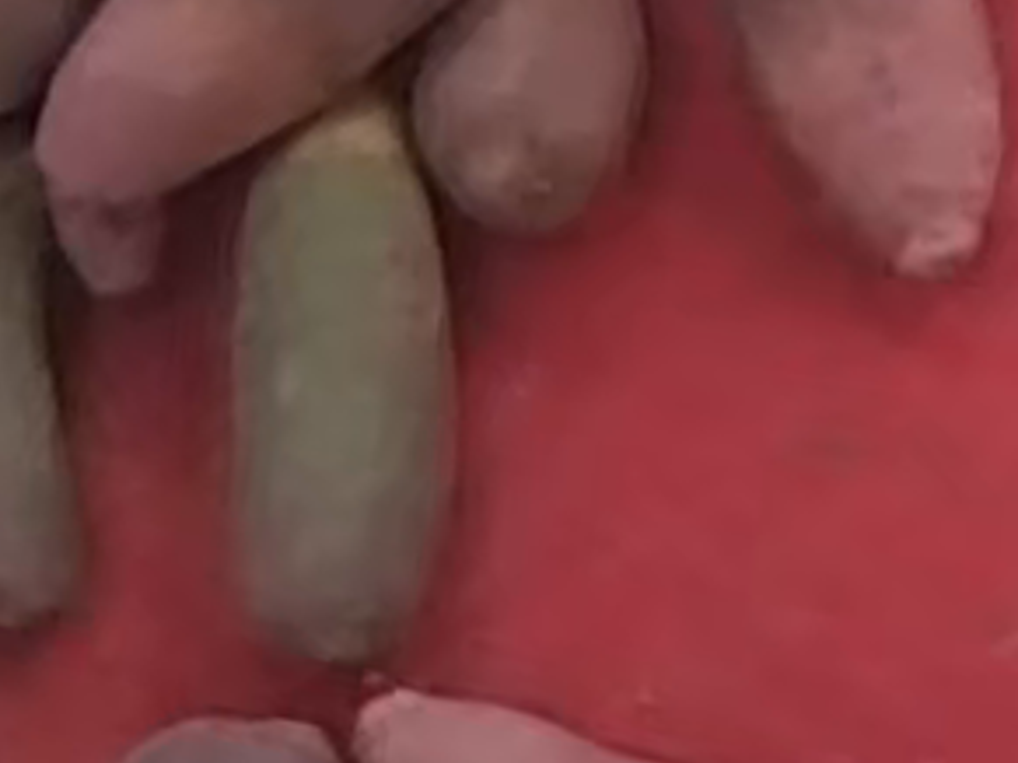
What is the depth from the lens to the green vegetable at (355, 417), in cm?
70.7
